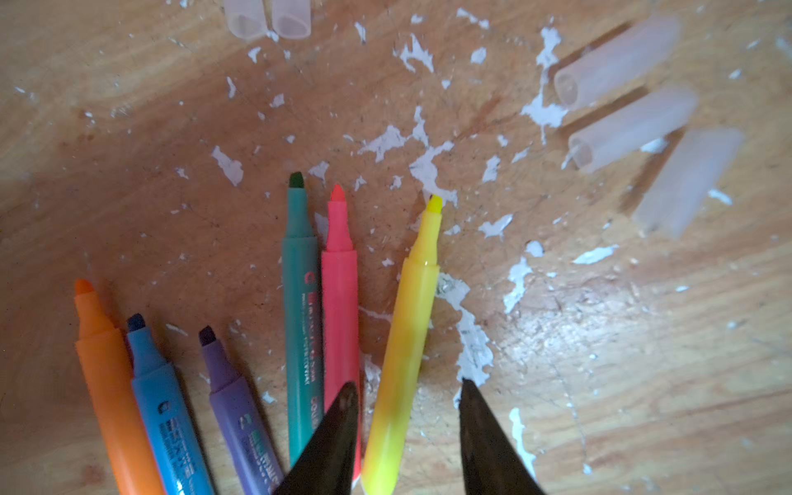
> Would you be wrong to say the orange pen at pixel (108, 385) is in neither the centre nor the right of the picture?
No.
> Would a rightward swipe starting at the yellow pen at pixel (416, 308), as seen by the camera, head toward the orange pen at pixel (108, 385)?
No.
